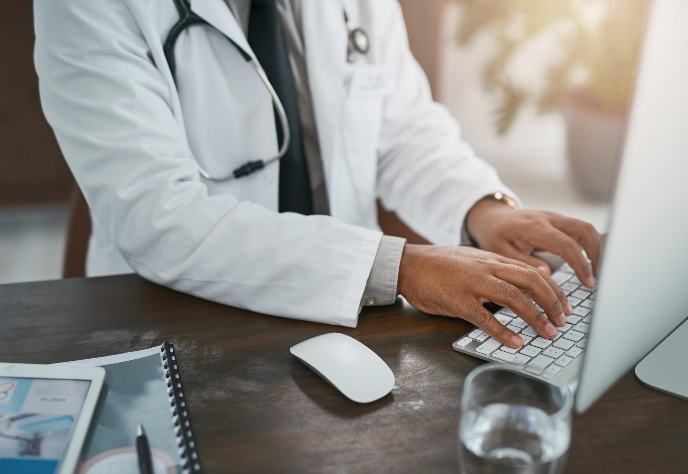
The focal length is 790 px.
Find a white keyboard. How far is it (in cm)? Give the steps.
Pixel: (538, 346)
Opposite edges: (460, 351), (592, 313)
Size in pixels = sqrt((592 - 460)**2 + (351 - 313)**2) = 137 px
Real size ~ 15.0 cm
Distance = focal length * real size / size in pixels = 790 * 15.0 / 137 = 86.5 cm
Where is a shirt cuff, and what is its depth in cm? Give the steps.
Pixel: (384, 272)
Opposite edges: (373, 305), (395, 237)
Size in pixels = sqrt((395 - 373)**2 + (305 - 237)**2) = 71 px
Real size ~ 8.8 cm
Distance = focal length * real size / size in pixels = 790 * 8.8 / 71 = 97.9 cm
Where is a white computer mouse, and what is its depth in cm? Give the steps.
Pixel: (346, 365)
Opposite edges: (300, 342), (390, 390)
Size in pixels = sqrt((390 - 300)**2 + (390 - 342)**2) = 102 px
Real size ~ 10.5 cm
Distance = focal length * real size / size in pixels = 790 * 10.5 / 102 = 81.3 cm
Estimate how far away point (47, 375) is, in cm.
78.3
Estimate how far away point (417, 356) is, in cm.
85.5
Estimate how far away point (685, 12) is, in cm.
59.2
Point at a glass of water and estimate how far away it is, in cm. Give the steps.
Pixel: (512, 422)
Opposite edges: (461, 406), (569, 441)
Size in pixels = sqrt((569 - 461)**2 + (441 - 406)**2) = 114 px
Real size ~ 9.7 cm
Distance = focal length * real size / size in pixels = 790 * 9.7 / 114 = 67.2 cm
